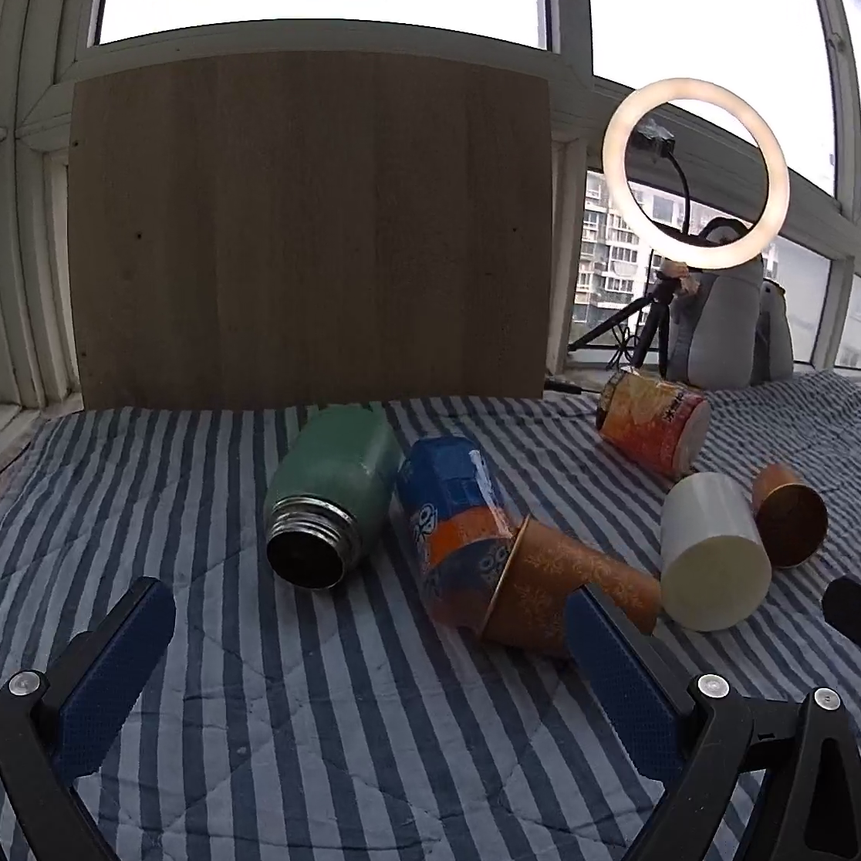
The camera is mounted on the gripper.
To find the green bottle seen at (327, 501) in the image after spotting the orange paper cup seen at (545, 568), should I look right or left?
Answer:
left
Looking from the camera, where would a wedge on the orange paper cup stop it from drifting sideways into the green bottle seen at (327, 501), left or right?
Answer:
left
